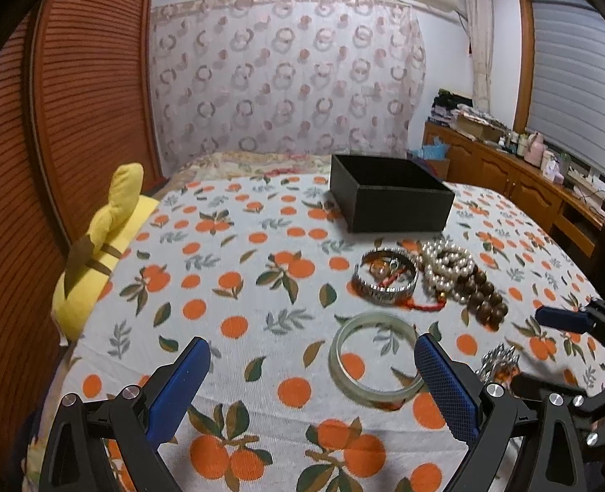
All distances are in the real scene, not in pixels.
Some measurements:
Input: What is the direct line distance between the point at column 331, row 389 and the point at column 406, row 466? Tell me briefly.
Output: About 7.0cm.
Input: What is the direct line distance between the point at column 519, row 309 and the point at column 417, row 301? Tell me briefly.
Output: About 12.6cm.
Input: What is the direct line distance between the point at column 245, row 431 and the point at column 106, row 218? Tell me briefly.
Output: About 46.4cm.
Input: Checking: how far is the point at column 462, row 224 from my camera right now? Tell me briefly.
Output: About 31.6cm from the camera.
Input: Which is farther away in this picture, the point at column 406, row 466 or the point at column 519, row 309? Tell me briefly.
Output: The point at column 519, row 309 is farther.
